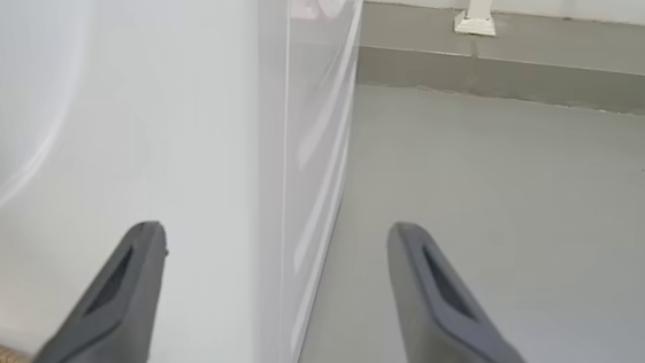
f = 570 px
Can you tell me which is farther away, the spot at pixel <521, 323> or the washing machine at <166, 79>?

spot at pixel <521, 323>

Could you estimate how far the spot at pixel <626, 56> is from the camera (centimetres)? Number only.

106.8

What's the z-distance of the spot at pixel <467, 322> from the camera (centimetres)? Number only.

8.6

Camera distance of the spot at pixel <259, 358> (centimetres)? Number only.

34.0

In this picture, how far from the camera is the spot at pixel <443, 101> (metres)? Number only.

1.060

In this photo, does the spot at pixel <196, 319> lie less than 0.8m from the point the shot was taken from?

Yes

